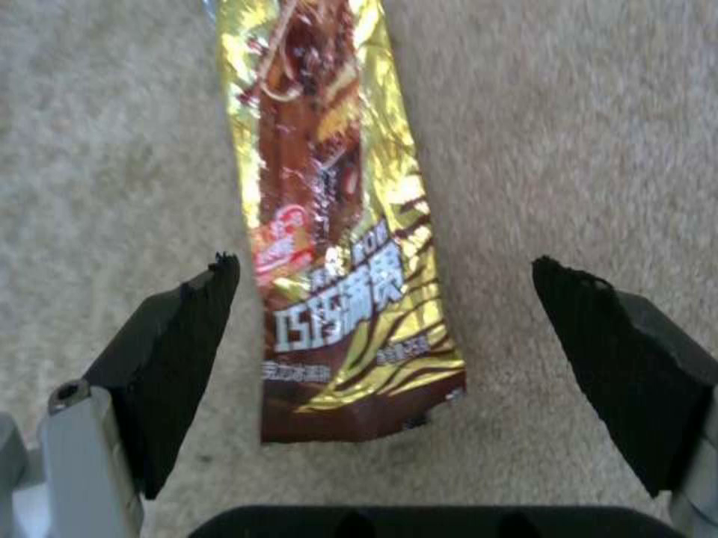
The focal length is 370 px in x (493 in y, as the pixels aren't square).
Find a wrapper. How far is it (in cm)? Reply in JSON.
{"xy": [337, 246], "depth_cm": 14.4}
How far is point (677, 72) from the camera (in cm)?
15.1
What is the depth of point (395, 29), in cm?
16.0
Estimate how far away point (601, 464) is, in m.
0.15
